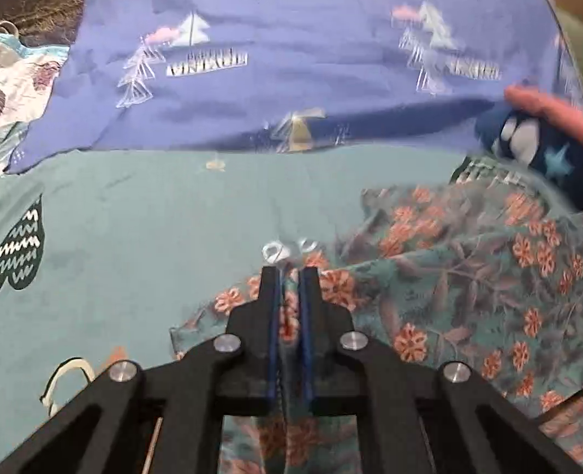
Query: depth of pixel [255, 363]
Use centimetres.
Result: approximately 8.1 cm
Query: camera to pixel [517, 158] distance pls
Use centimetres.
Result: approximately 40.2 cm
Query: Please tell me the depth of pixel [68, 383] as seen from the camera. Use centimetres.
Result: approximately 20.2 cm
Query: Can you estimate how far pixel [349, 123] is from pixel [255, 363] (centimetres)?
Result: approximately 47.3 cm
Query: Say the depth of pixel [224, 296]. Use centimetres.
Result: approximately 22.2 cm
